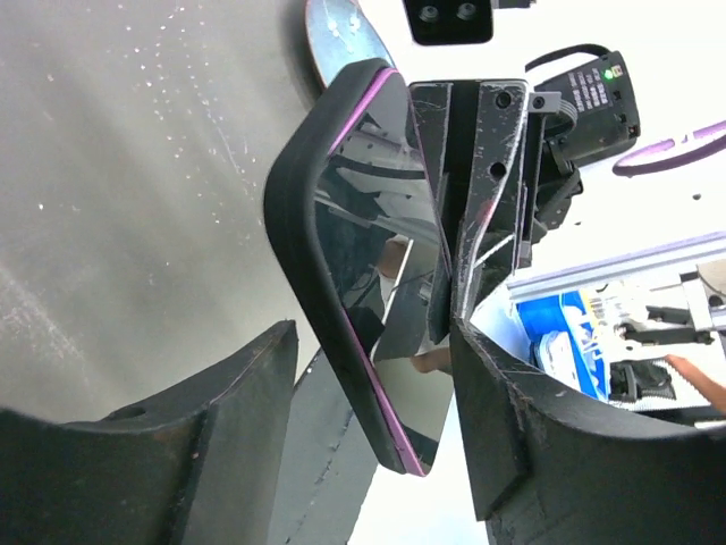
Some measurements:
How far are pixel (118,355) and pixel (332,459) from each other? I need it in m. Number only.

0.185

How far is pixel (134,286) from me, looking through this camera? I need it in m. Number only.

0.256

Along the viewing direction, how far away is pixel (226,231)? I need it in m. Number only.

0.324

